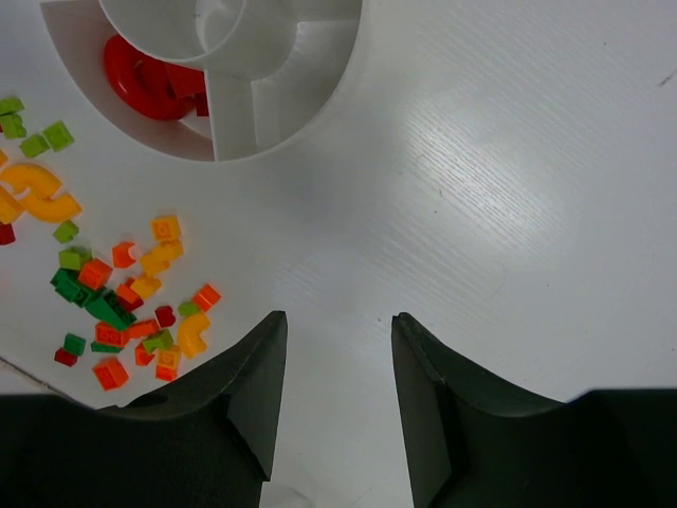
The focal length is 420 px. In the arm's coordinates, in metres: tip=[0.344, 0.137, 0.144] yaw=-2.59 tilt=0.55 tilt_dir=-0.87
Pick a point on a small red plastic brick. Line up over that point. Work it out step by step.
Small red plastic brick: pixel (61, 355)
Spot straight below the gripper: (360, 220)
Error right in the image ≈ -0.256 m
Error up in the image ≈ -0.122 m
Image right, in the arm's axes = (cos(yaw), sin(yaw)) = (cos(-2.59), sin(-2.59)) = (-0.852, -0.524)
Image up, in the arm's axes = (-sin(yaw), cos(yaw)) = (0.524, -0.852)
Move = error right × image right + error up × image up = -0.256 × (-0.852, -0.524) + (-0.122) × (0.524, -0.852) = (0.154, 0.238) m
New position = tip + move = (0.344, 0.137) + (0.154, 0.238) = (0.498, 0.375) m
Distance to move = √(0.154² + 0.238²) = 0.283 m
Lined up before the move (within 0.02 m)? 0.283 ≥ 0.02, so no
